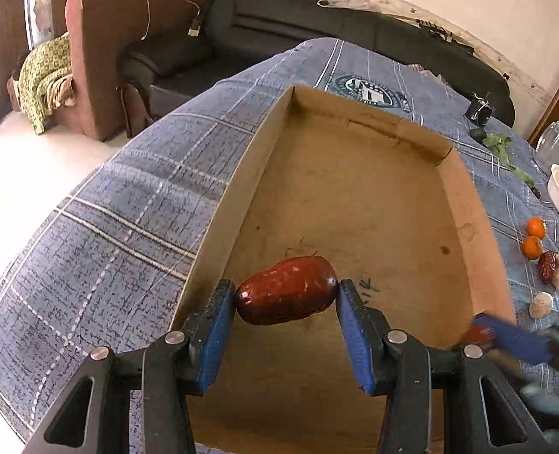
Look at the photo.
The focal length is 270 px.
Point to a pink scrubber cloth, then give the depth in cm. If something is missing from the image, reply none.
none

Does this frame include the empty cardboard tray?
Yes

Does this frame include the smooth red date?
Yes

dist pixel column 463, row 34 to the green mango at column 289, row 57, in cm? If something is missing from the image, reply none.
none

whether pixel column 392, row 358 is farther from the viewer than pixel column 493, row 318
No

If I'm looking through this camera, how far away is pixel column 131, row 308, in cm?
12.9 centimetres

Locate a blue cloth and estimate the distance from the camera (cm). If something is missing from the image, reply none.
column 116, row 254, 14.4 centimetres

